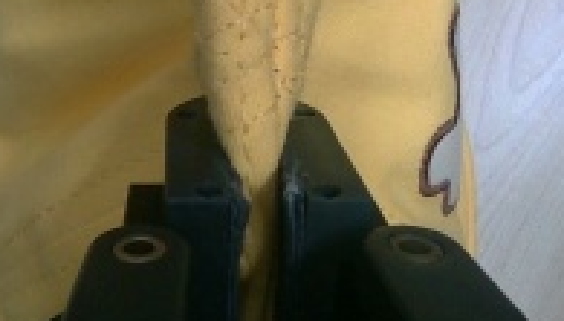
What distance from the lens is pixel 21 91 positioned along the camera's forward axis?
15.3 centimetres

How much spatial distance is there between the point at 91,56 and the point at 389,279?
10.2 cm

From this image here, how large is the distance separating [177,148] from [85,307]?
35 millimetres

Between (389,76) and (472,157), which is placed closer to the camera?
(389,76)

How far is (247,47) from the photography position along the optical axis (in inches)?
3.47

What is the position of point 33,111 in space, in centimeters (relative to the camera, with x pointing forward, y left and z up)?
(15.6, 6.5, 1.3)

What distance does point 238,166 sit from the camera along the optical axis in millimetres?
90

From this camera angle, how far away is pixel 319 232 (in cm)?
8.2

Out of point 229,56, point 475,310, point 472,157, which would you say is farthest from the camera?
point 472,157

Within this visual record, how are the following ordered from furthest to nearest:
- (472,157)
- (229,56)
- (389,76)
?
(472,157)
(389,76)
(229,56)

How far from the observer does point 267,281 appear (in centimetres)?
9.0

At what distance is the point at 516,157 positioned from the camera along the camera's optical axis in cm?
26.6

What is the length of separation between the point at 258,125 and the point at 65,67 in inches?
3.13

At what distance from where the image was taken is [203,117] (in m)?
0.106

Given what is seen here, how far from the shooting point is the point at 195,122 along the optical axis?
0.334ft

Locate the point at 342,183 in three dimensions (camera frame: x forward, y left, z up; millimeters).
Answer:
(86, -8, -3)

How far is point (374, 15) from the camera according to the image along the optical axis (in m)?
0.148

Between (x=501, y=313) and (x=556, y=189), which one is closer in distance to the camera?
(x=501, y=313)

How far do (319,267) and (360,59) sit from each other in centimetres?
7.6

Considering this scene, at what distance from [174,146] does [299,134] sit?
2.0cm

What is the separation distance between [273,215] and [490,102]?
0.647ft

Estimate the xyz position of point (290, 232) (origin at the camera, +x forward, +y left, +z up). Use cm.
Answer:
(8.3, -0.1, -0.9)
